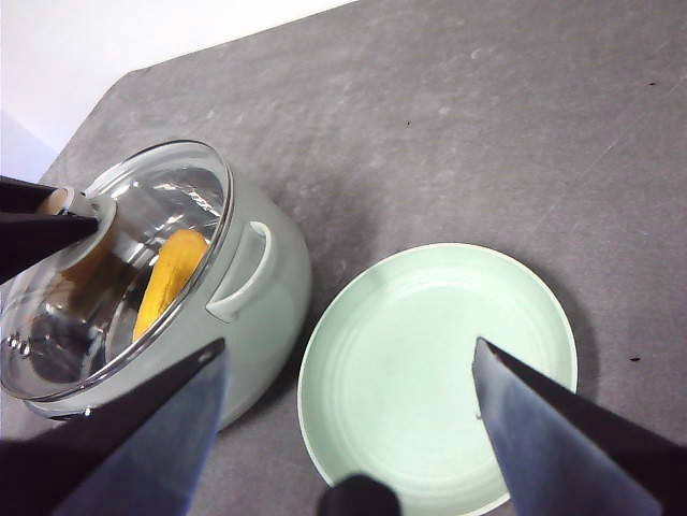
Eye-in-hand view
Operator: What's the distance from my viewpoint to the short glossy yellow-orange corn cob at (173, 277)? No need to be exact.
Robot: Somewhere near 17 inches.
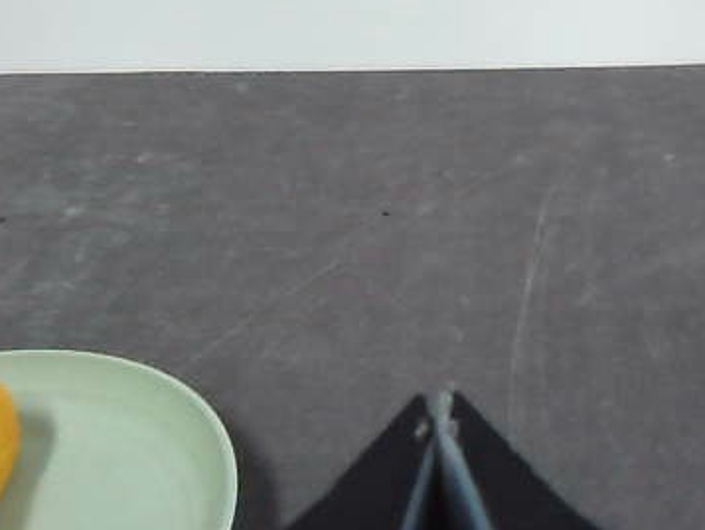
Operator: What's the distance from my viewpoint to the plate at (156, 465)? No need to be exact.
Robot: Somewhere near 13 inches.
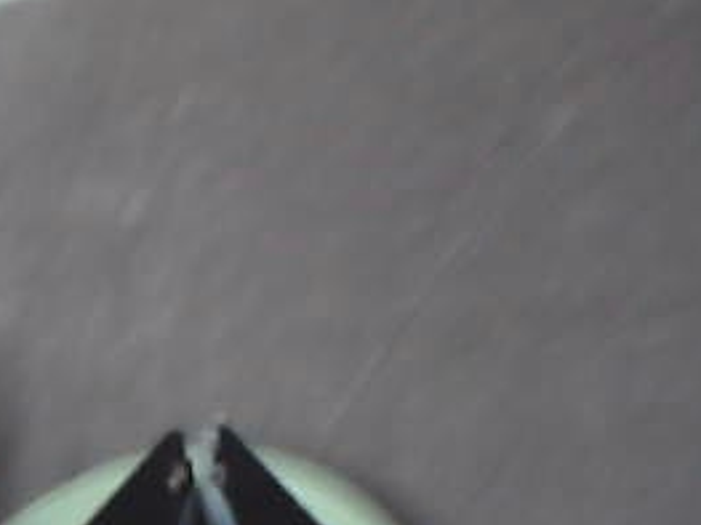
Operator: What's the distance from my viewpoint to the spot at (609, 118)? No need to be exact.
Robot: Somewhere near 21 inches.
